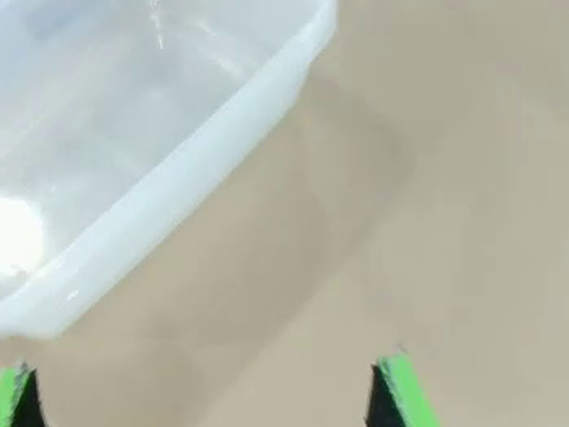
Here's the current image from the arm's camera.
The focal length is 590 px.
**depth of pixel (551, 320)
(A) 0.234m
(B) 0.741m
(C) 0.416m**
C

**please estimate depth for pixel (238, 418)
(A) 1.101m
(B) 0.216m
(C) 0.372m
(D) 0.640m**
C

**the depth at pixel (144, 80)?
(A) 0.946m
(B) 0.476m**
B

